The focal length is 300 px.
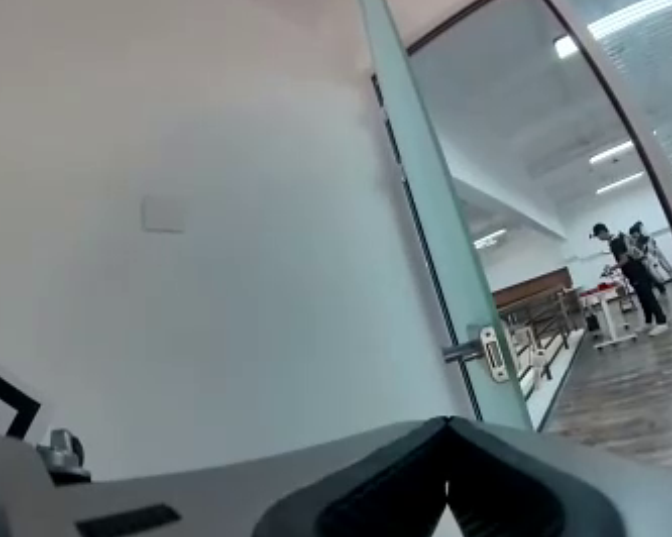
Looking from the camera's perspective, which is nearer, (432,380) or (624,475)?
(624,475)

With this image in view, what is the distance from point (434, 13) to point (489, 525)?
164.3 centimetres

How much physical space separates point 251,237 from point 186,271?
0.626 feet

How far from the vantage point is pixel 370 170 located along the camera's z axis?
1250 mm

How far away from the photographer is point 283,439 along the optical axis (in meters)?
0.695

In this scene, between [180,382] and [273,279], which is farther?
[273,279]

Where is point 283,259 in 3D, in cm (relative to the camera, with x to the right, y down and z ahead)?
(-14.4, -2.4, 87.4)

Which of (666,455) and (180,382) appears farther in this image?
(666,455)

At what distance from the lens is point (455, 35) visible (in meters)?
1.106

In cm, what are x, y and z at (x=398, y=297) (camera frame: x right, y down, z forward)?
(22.2, 10.8, 110.1)

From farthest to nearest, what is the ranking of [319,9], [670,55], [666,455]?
[319,9], [666,455], [670,55]

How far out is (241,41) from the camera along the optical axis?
100.6cm

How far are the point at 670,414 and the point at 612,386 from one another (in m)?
0.801

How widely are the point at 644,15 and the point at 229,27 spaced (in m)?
1.488

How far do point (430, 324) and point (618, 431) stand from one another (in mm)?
1511

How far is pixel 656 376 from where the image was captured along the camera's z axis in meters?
1.429

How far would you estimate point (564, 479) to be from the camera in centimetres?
4.9

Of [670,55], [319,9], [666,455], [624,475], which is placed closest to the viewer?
[624,475]

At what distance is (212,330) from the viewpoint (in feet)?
2.304

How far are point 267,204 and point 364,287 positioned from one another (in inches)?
15.53

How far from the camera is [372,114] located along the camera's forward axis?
1.367 m

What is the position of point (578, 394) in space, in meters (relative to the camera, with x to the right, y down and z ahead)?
(1.955, 1.135, 1.915)

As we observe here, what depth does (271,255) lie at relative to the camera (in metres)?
0.854
